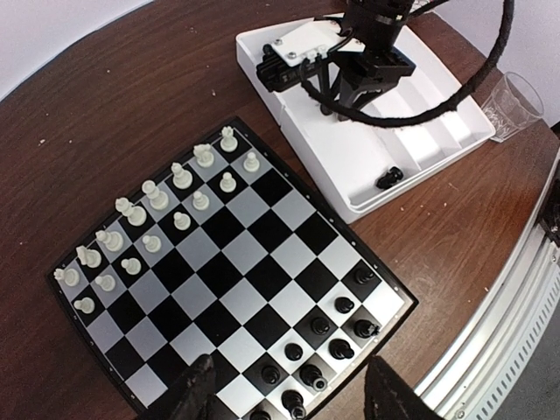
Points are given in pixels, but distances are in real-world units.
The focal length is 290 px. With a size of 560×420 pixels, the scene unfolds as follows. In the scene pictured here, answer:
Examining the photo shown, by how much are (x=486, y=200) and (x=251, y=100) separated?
339 mm

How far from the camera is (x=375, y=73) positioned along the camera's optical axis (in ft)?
0.747

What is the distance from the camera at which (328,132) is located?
333 millimetres

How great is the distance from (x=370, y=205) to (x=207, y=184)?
0.527ft

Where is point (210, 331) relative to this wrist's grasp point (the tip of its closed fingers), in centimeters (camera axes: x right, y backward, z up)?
(-7.0, -15.2, -4.7)

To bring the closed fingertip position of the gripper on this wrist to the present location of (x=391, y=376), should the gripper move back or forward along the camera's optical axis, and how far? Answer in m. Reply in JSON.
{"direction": "back", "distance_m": 0.018}

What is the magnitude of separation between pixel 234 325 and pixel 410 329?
7.15 inches

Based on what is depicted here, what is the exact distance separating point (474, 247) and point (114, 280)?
407 millimetres

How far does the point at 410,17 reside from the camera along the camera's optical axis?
213mm

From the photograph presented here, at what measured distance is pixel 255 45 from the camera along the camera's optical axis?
13.77 inches

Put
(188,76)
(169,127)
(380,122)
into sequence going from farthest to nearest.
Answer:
(188,76), (169,127), (380,122)

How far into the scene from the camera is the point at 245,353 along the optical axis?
9.56 inches

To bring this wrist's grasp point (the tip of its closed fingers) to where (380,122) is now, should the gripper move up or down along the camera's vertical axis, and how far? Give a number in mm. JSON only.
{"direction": "up", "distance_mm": 119}

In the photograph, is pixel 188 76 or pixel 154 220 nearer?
pixel 154 220

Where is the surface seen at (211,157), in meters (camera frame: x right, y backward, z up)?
(-0.077, -0.287, 0.062)

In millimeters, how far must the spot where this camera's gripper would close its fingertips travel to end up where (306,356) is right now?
171

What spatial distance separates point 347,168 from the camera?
1.056 ft

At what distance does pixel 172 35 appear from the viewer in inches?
14.51

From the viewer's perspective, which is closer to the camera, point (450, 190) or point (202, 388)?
point (202, 388)

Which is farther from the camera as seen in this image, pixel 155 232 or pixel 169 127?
pixel 169 127

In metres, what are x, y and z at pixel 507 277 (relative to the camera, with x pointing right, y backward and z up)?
(0.289, -0.309, -0.077)

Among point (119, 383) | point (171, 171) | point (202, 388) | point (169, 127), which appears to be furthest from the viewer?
point (169, 127)

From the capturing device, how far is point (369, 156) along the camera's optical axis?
330 mm

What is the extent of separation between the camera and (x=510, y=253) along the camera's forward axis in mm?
320

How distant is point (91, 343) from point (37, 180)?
22.1 centimetres

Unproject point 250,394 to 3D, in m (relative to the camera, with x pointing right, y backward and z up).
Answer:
(-0.033, -0.232, -0.156)

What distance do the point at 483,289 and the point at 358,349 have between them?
0.185 meters
